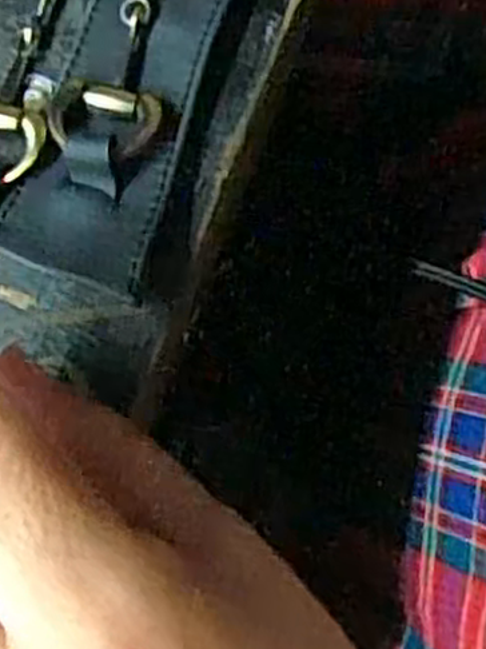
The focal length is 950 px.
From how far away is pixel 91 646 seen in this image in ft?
0.437

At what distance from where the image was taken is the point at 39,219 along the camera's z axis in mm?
207

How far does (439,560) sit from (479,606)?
0.73 inches

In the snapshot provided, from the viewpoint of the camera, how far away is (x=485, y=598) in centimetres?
30.8

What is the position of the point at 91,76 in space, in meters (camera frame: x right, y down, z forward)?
(-0.035, -0.058, 0.214)

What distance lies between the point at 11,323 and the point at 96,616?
0.093 metres

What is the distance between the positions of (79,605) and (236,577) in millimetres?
37

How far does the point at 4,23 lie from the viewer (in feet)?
0.713

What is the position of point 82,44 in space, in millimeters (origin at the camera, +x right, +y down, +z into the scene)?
(-38, -66, 216)

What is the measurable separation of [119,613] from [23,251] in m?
0.094

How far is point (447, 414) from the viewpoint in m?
0.323

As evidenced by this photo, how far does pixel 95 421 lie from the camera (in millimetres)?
184

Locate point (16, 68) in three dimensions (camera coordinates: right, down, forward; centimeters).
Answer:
(-5.3, -6.0, 21.5)

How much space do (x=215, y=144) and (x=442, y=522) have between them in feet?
0.535

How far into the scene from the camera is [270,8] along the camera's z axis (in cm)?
22.1

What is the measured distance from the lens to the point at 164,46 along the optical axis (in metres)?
0.214

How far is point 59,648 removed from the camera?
0.134 meters
